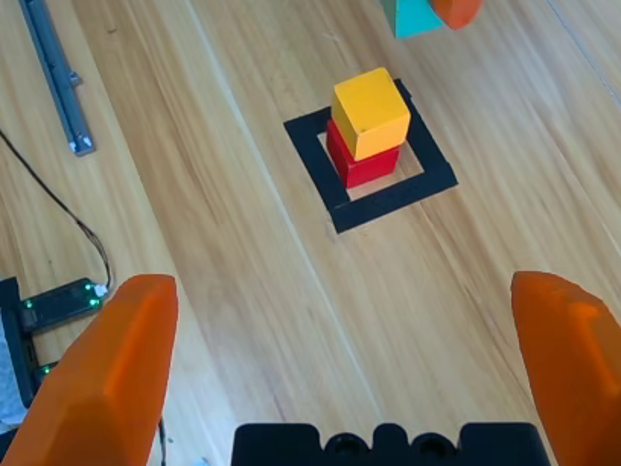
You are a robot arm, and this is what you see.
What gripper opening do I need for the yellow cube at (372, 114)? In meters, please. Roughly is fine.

0.05 m

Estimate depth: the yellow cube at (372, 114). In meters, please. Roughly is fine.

0.39 m

